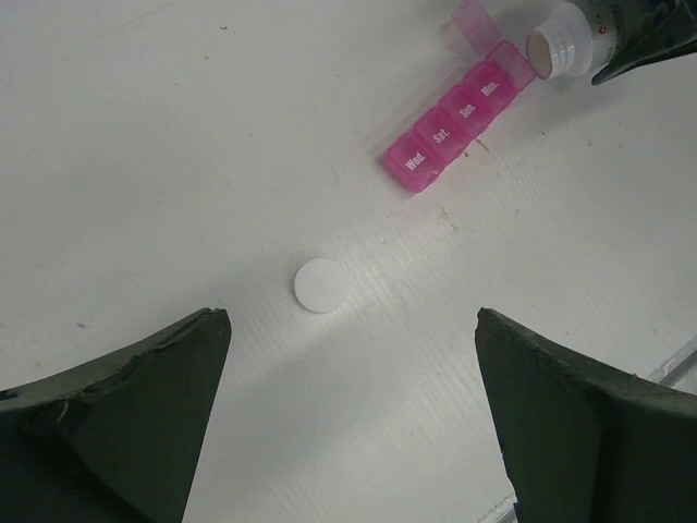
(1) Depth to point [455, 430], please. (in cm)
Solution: 31.1 cm
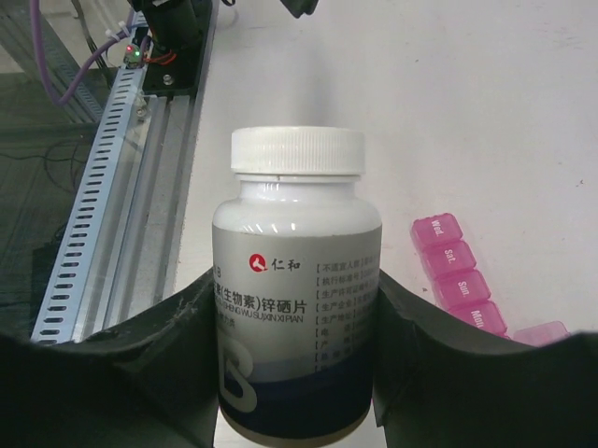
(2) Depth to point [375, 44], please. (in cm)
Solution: 48.3 cm
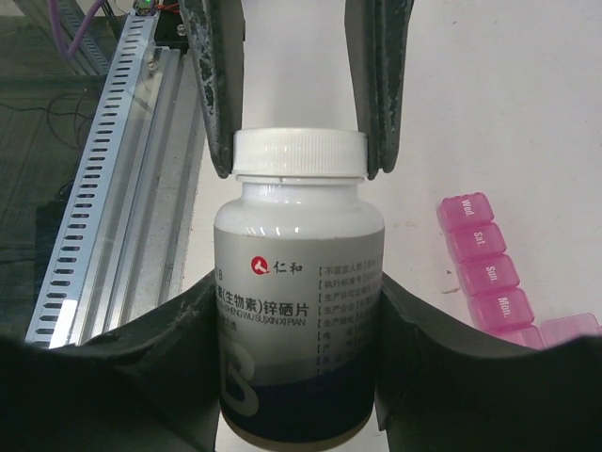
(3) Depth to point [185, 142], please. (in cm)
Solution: 37.8 cm
